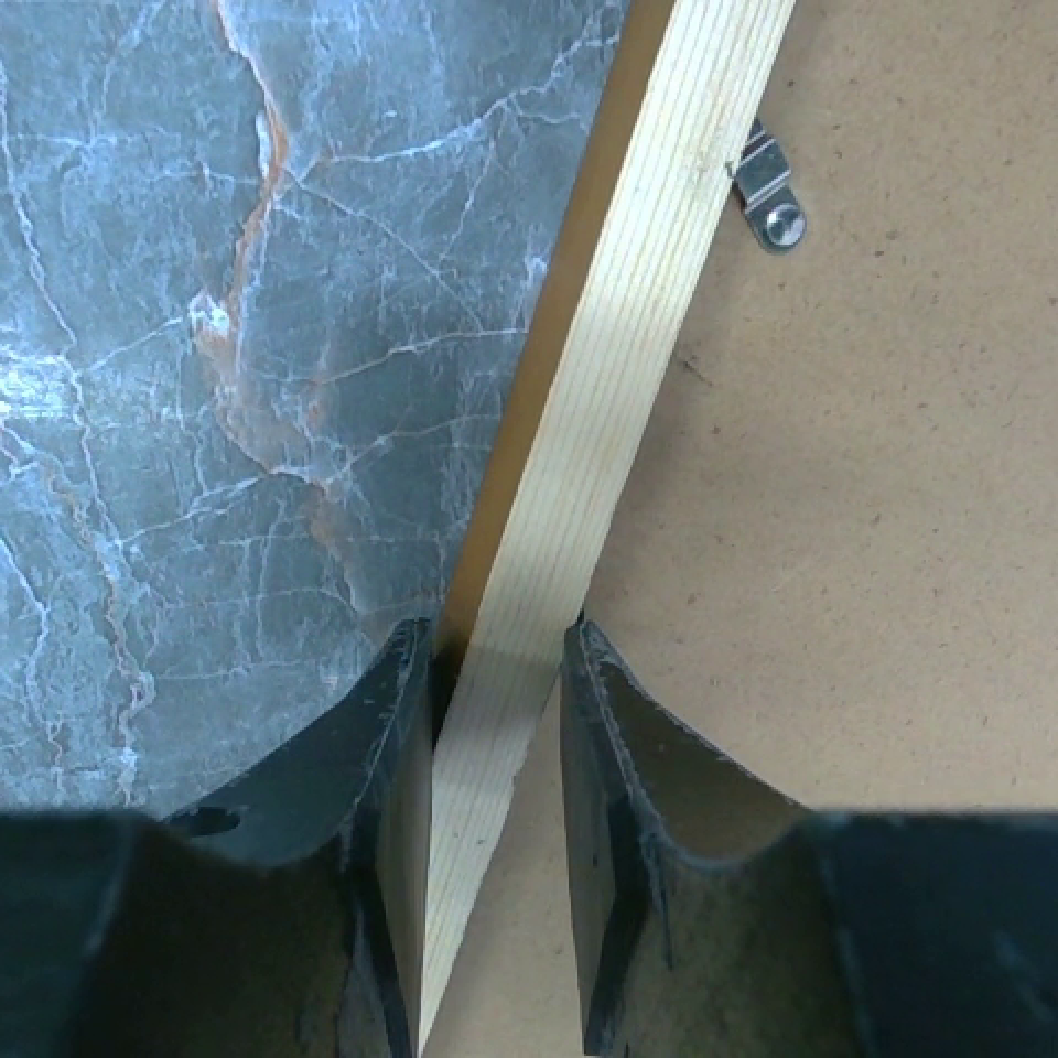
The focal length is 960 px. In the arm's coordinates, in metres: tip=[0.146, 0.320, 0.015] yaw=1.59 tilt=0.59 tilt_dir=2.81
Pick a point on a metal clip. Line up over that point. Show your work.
Metal clip: pixel (772, 208)
Going straight down, the gripper lands at: (501, 639)
Error right in the image ≈ 0.037 m
Error up in the image ≈ 0.064 m
Image right, in the arm's axes = (cos(yaw), sin(yaw)) = (cos(1.59), sin(1.59)) = (-0.019, 1.000)
Image up, in the arm's axes = (-sin(yaw), cos(yaw)) = (-1.000, -0.019)
Move = error right × image right + error up × image up = 0.037 × (-0.019, 1.000) + 0.064 × (-1.000, -0.019) = (-0.065, 0.036) m
Target = tip + move = (0.146, 0.320) + (-0.065, 0.036) = (0.081, 0.356) m
Length of the move = √((-0.065)² + 0.036²) = 0.074 m
Already lined up (within 0.02 m)? 0.074 ≥ 0.02, so no
